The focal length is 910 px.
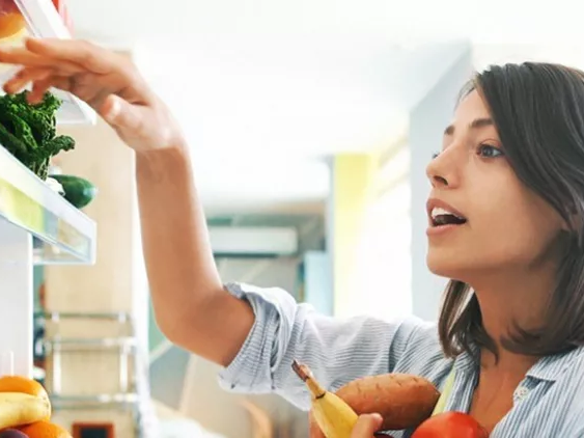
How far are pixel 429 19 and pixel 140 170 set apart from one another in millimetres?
2097

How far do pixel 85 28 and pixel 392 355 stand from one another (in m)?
2.23

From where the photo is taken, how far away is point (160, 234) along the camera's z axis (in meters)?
1.01

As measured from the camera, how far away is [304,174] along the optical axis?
231 inches

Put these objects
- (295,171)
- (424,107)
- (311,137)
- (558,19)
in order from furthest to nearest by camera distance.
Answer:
(295,171) > (311,137) > (424,107) > (558,19)

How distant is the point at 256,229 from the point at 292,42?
4.38 metres

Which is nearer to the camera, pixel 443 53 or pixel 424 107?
pixel 443 53

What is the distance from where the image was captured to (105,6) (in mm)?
2788

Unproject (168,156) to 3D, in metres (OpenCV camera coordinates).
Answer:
(-0.13, -0.07, 0.96)

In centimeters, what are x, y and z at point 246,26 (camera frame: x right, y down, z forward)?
(-15, -62, 294)

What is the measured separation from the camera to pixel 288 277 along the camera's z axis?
755cm

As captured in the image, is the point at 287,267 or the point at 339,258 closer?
the point at 339,258

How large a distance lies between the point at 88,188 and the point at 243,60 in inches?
97.7

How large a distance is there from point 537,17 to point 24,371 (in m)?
2.30

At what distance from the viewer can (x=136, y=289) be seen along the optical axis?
10.8 feet

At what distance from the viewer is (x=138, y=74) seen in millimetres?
826

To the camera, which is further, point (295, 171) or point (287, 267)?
point (287, 267)

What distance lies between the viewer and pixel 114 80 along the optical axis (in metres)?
0.80

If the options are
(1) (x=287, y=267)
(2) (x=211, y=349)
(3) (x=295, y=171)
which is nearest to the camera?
(2) (x=211, y=349)

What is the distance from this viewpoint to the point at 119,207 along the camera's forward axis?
3.24m

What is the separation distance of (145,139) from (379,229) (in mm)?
4526

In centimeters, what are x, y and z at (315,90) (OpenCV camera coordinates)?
(10, -53, 379)

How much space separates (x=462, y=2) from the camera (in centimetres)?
276
